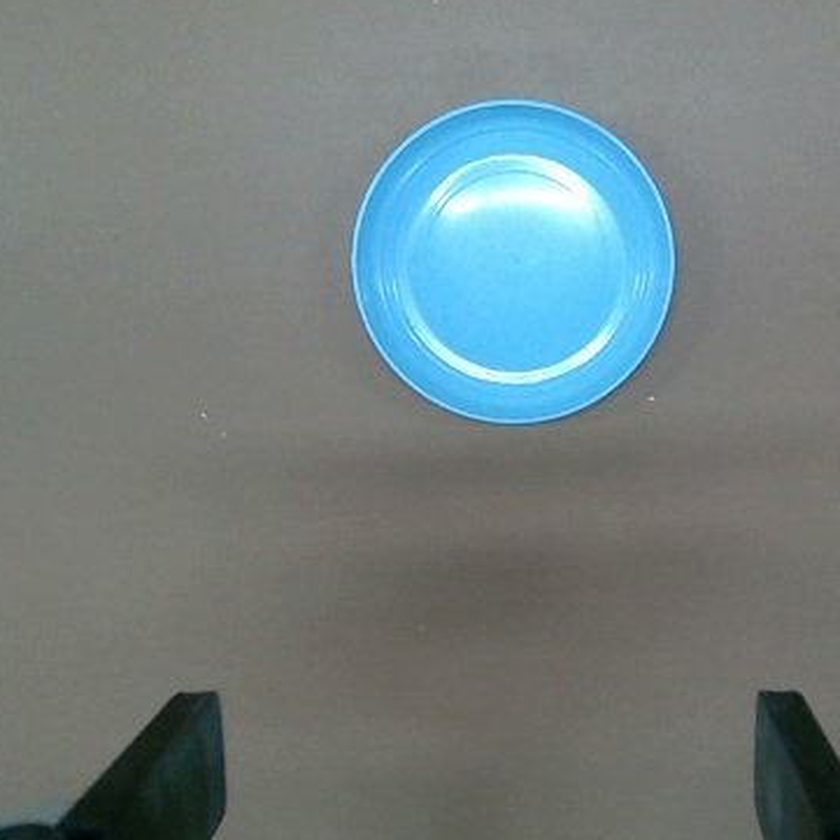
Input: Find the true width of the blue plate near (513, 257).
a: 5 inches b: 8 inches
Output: b
